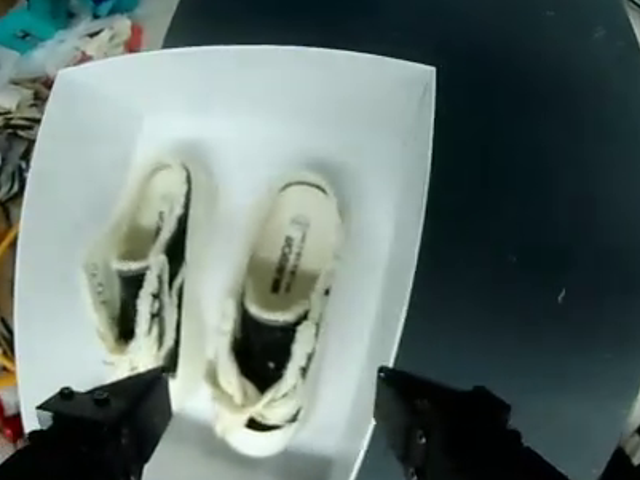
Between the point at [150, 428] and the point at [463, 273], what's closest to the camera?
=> The closer one is the point at [150, 428].
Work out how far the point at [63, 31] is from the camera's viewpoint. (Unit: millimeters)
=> That's 1009 mm.
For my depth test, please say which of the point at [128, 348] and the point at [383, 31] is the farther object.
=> It's the point at [383, 31].
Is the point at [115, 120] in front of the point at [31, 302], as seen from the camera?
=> nope
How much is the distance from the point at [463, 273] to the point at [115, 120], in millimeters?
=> It's about 379 mm.
